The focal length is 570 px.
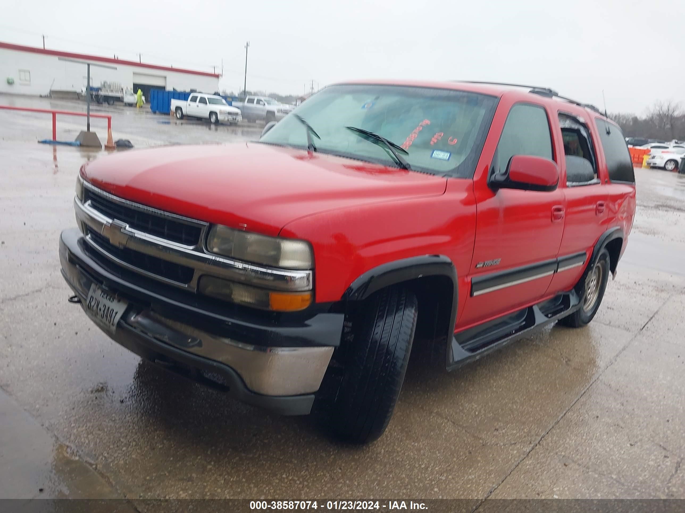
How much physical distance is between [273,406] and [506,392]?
195cm

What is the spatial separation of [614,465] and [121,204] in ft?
9.35

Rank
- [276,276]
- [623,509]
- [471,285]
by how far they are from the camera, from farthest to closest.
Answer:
[471,285] > [623,509] > [276,276]

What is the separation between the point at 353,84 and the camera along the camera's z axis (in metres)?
4.11

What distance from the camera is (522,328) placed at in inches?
154

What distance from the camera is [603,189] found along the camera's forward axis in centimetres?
450

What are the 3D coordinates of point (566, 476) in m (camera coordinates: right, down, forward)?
(1.14, 1.12, 2.90)

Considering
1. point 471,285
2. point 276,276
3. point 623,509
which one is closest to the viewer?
point 276,276

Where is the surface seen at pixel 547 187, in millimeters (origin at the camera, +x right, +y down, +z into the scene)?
(1142, -385, 3186)

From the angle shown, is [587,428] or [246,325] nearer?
[246,325]

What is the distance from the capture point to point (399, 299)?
2725 millimetres

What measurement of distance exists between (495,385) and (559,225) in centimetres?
117

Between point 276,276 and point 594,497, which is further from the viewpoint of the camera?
point 594,497

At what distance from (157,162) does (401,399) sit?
1959 mm

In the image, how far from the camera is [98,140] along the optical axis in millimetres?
15055

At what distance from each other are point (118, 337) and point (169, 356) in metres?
0.36

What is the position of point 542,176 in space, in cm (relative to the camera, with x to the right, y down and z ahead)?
(107, -43, 307)

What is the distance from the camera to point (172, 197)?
244 centimetres

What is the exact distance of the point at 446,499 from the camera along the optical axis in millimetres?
2619

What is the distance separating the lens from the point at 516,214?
3375 mm

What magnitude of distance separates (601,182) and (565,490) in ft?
8.72

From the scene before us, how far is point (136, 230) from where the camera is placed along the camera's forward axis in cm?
256

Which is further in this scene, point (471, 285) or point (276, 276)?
point (471, 285)
